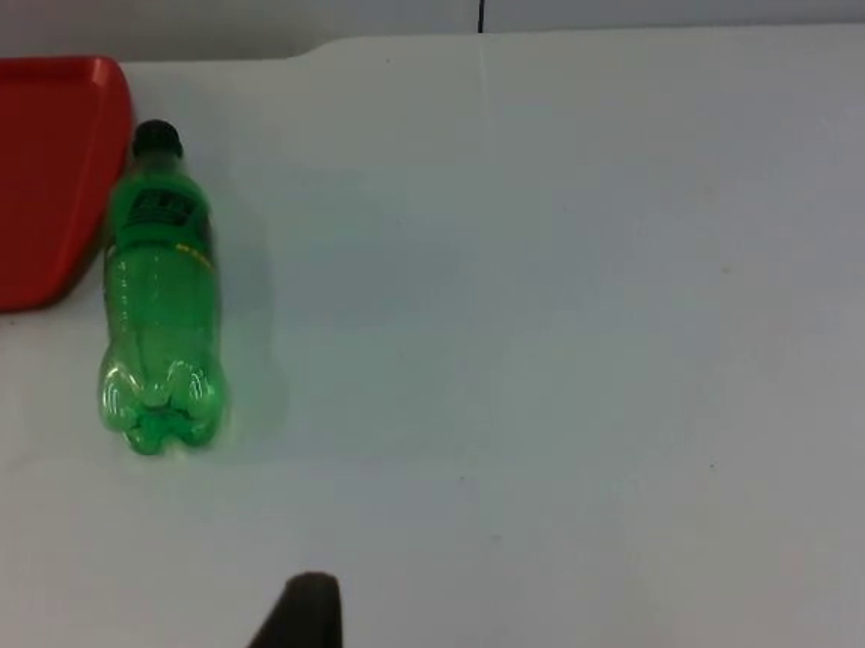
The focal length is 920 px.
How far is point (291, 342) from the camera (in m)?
0.523
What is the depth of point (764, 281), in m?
0.548
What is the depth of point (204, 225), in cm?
52.5
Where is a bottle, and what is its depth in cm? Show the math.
Pixel: (163, 382)
Endpoints: (104, 287), (216, 287)
Span in the image = 216 - 104 = 112 px
Physical span ≈ 5.8 cm
Distance = focal length · physical span / span in the image = 920 · 5.8 / 112 = 47.6 cm
